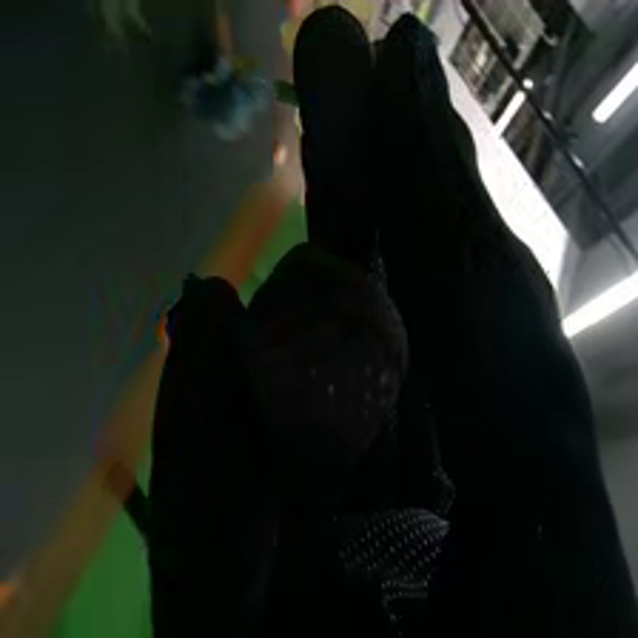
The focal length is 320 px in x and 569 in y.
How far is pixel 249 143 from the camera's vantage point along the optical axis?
0.271 meters

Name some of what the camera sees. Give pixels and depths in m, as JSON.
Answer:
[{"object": "blue flower", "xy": [226, 101], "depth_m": 0.184}]
